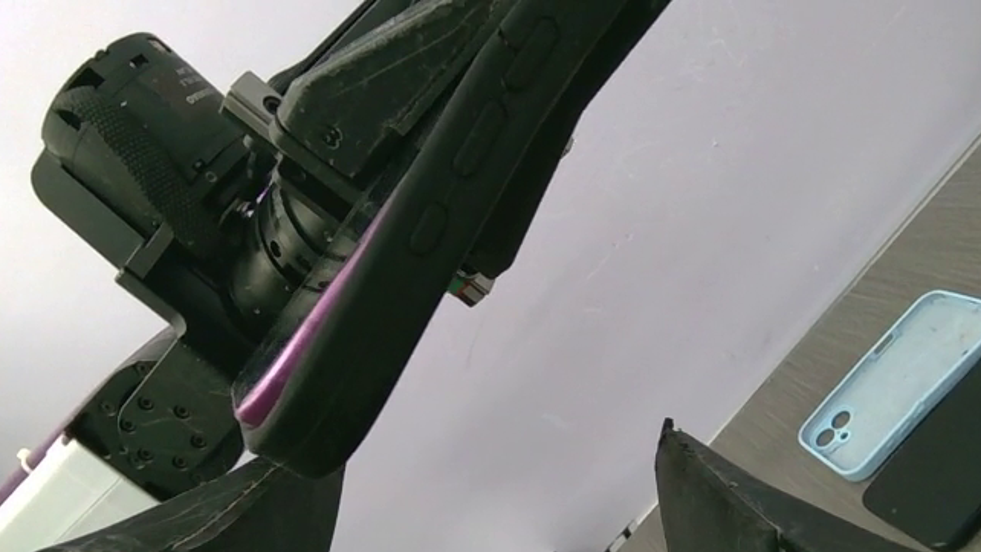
You're trying to reach the phone case near (949, 327). Move left or right?
a) right
b) left
Answer: a
How far is the phone case near (949, 327) from where the picture was taken?
a) 46.3 cm
b) 85.5 cm
Answer: a
